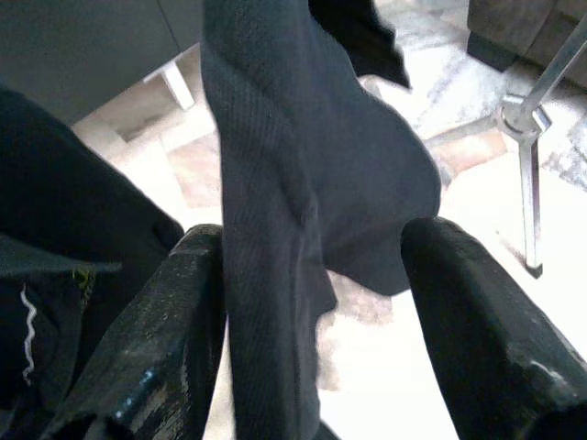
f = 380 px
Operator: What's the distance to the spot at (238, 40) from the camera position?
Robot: 7.1 centimeters.
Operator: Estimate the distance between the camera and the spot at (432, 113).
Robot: 96.4 centimeters.
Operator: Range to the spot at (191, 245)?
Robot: 7.5 centimeters.
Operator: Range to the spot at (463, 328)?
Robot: 6.8 centimeters.
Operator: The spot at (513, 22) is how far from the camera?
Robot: 86.5 centimeters.
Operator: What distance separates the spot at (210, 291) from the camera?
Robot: 6.8 centimeters.
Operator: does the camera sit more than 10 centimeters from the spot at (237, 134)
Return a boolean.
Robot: False
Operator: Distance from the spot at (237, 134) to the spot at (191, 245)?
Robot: 2.4 centimeters.
